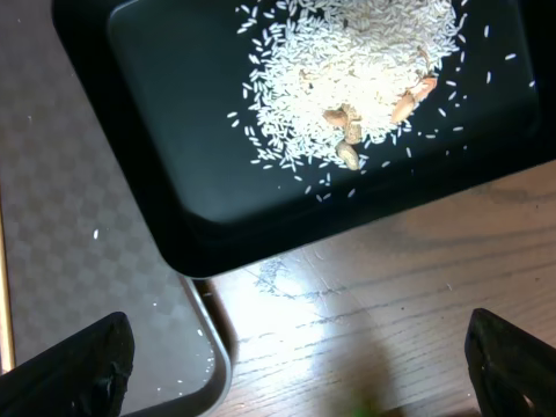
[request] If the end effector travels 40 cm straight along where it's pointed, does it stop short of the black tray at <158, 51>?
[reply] no
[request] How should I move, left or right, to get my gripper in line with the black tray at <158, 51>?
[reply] left
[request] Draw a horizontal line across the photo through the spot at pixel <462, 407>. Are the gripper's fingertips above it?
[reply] yes
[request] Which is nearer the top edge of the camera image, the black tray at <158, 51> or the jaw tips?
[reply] the black tray at <158, 51>
